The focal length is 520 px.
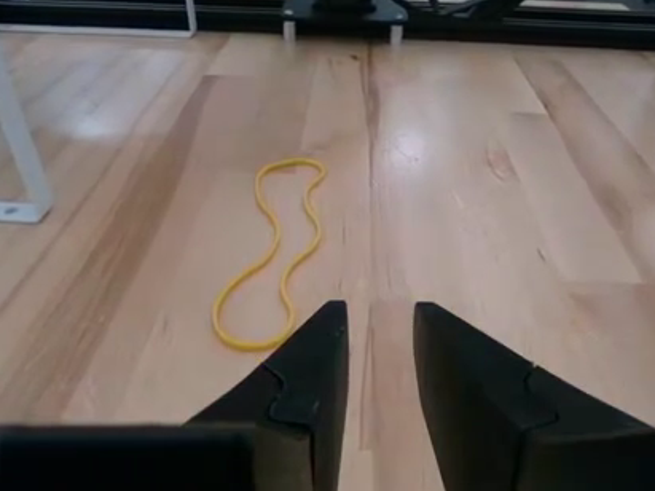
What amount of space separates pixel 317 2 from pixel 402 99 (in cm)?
17.8

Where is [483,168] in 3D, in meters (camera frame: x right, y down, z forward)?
(0.100, -0.049, 0.328)

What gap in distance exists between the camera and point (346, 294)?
0.781ft

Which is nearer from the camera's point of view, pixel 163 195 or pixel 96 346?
pixel 96 346

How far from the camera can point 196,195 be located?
29.8 cm

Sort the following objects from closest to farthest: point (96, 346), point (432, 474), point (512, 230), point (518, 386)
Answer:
point (518, 386), point (432, 474), point (96, 346), point (512, 230)

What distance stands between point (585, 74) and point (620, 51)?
88mm

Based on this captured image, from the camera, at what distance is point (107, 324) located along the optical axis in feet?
0.73

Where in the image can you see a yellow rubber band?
(271, 251)

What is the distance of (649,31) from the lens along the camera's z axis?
507mm

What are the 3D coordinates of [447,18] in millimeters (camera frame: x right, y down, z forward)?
(120, -228, 510)

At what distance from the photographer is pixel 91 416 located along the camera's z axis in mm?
188

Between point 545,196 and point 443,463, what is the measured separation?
25.1 cm

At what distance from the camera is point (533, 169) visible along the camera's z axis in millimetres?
327

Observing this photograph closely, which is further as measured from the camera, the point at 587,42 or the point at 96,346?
the point at 587,42

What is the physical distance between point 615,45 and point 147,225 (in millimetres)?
495

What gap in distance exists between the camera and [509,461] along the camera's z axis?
6.1cm

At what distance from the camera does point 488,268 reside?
0.25 metres
